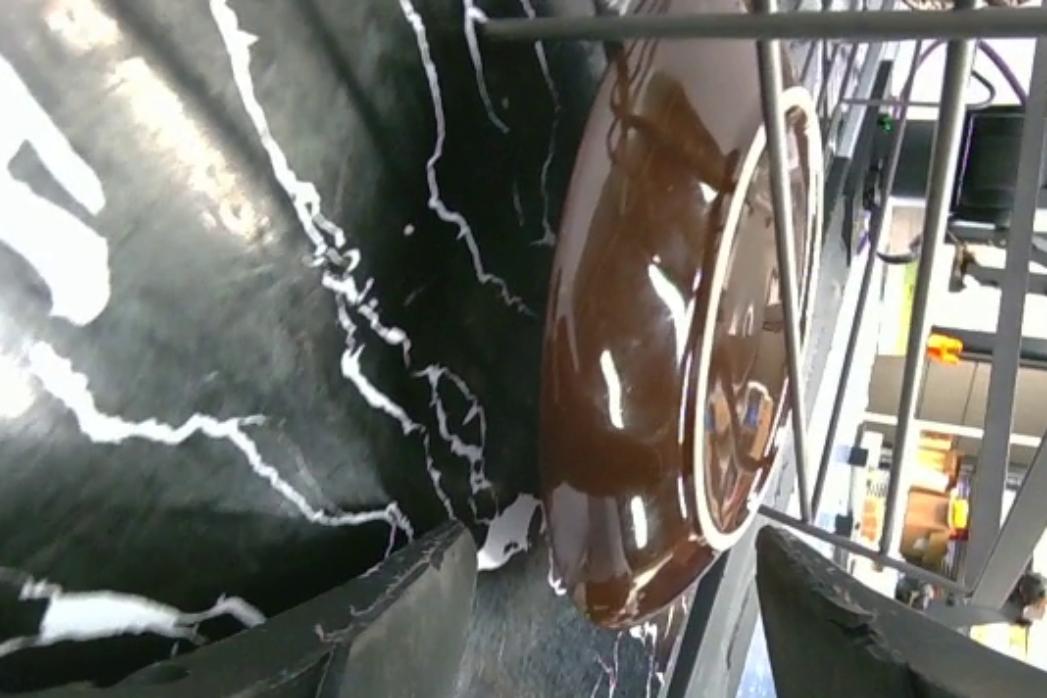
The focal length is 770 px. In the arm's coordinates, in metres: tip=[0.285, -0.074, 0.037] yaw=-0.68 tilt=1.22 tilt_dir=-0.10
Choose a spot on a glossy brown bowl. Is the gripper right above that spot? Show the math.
Glossy brown bowl: pixel (663, 342)
Going straight down, the gripper lands at: (610, 547)
Gap right in the image: about -0.001 m
Gap up in the image: about 0.041 m
Image right, in the arm's axes = (cos(yaw), sin(yaw)) = (cos(-0.68), sin(-0.68)) = (0.778, -0.629)
Image up, in the arm's axes = (-sin(yaw), cos(yaw)) = (0.629, 0.778)
Move = gap right * image right + gap up * image up = -0.001 * (0.778, -0.629) + 0.041 * (0.629, 0.778) = (0.025, 0.033) m
New position = tip + move = (0.285, -0.074) + (0.025, 0.033) = (0.310, -0.041) m
Length of the move = sqrt(0.025^2 + 0.033^2) = 0.041 m
Lined up (within 0.02 m)? 0.041 >= 0.02, so no
